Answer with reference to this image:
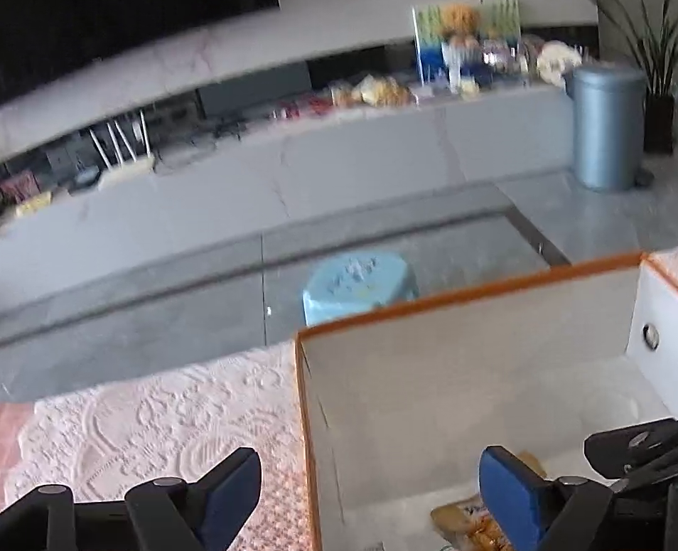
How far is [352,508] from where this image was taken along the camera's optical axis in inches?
14.68

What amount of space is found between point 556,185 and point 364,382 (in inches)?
57.88

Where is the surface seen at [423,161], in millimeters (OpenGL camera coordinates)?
(269, 373, -1685)

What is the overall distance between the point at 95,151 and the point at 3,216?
42.9 cm

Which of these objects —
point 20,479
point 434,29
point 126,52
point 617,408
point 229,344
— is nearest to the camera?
point 617,408

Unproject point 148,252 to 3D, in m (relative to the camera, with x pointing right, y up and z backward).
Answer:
(-0.639, 0.086, -1.708)

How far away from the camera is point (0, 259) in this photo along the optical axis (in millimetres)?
1600

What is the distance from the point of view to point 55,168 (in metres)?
1.74

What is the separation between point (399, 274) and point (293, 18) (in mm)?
1041

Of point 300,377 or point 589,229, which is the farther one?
point 589,229

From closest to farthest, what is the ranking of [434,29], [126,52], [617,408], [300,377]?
[300,377] < [617,408] < [126,52] < [434,29]

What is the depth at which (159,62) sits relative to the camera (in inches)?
64.07

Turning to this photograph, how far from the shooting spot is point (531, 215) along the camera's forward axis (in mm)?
1524

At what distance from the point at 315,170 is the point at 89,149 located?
828 mm

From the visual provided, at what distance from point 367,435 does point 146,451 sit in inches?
8.49

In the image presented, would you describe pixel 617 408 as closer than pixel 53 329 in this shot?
Yes

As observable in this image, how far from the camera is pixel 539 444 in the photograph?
1.264 ft

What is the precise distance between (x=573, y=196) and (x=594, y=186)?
10.9 centimetres

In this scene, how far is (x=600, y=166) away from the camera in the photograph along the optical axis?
1.55 metres

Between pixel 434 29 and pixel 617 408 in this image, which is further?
pixel 434 29

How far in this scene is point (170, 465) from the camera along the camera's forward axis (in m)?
0.45

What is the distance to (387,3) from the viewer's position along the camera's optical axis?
1638mm

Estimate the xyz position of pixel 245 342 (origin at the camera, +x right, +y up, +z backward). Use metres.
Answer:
(-0.232, -0.163, -1.293)
